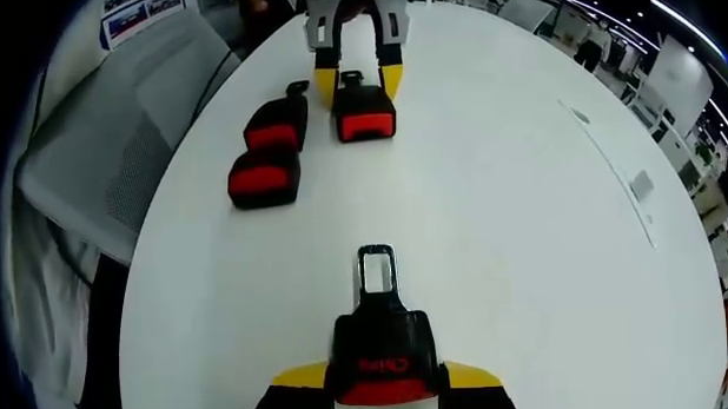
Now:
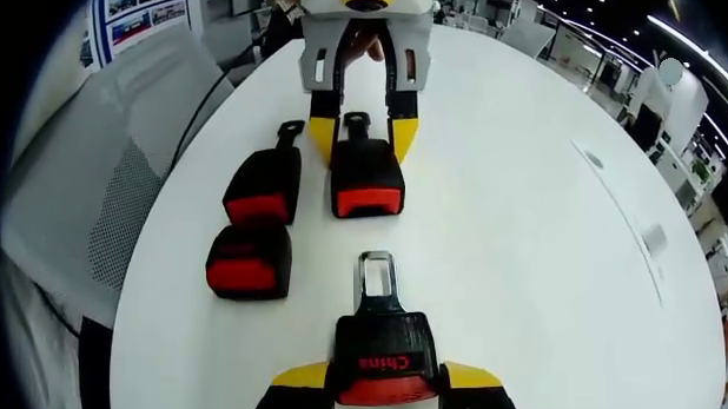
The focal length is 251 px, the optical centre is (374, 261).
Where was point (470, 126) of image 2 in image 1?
[460, 82]
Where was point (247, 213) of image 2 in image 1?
[263, 140]
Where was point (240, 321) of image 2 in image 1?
[254, 224]
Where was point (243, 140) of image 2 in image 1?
[255, 98]
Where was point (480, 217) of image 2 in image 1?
[464, 147]
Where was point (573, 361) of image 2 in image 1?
[559, 272]
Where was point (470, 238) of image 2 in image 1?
[454, 161]
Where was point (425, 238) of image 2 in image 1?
[414, 159]
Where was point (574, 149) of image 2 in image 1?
[563, 107]
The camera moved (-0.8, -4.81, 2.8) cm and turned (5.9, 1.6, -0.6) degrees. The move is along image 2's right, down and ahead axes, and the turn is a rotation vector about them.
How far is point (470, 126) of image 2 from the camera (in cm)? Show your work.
Same point in image 1: (460, 82)
Lens distortion: too large to triangulate
Estimated depth ≈ 26.9 cm
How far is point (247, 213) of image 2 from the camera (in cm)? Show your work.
Same point in image 1: (263, 140)
Lens distortion: too large to triangulate
Estimated depth ≈ 15.3 cm
